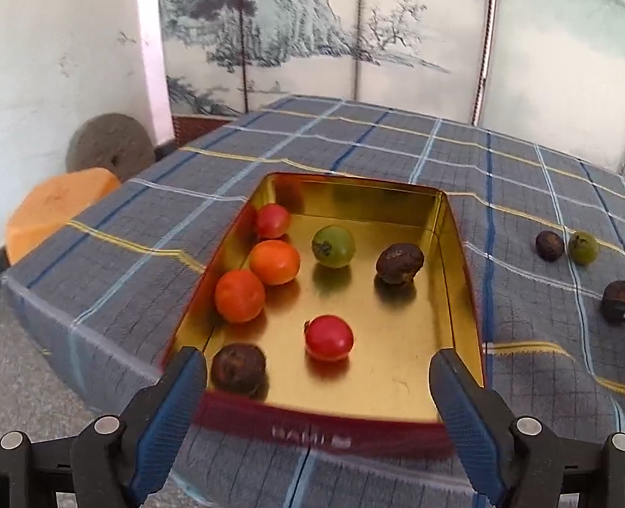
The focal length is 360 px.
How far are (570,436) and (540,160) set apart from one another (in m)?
0.518

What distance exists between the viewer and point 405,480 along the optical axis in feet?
0.553

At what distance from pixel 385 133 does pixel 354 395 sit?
47.1 cm

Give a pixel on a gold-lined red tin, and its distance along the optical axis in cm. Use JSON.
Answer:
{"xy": [463, 281], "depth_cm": 24.2}

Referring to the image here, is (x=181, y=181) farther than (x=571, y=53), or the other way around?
(x=571, y=53)

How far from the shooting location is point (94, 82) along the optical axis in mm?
1272

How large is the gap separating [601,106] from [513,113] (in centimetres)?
27.7

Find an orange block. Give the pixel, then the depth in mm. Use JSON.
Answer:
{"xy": [57, 211], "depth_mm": 694}

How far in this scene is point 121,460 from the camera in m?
0.060

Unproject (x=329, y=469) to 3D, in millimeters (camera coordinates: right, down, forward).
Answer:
(9, 121, 177)

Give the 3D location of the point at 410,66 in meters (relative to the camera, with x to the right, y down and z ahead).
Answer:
(0.311, -0.595, 1.003)

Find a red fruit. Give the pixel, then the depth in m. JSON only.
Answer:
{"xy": [328, 338], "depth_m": 0.223}

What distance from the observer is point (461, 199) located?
15.32 inches

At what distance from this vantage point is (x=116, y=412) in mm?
217

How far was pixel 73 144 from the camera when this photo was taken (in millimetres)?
1260

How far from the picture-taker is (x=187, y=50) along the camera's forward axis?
4.553 feet

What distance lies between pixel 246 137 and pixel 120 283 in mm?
345

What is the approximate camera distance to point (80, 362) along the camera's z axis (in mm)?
236

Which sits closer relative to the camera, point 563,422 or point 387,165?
point 563,422

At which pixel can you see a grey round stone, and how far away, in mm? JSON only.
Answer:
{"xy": [110, 146], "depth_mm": 1392}

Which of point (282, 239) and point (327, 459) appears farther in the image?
point (282, 239)
